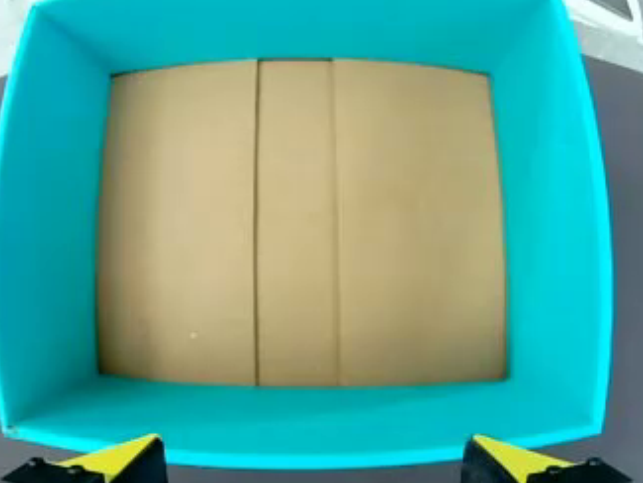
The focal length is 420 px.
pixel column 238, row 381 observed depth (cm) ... 32.0
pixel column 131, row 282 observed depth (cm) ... 32.9
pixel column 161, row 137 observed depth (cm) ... 34.0
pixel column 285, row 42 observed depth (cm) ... 32.2
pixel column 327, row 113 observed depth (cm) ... 34.4
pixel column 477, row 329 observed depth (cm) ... 32.7
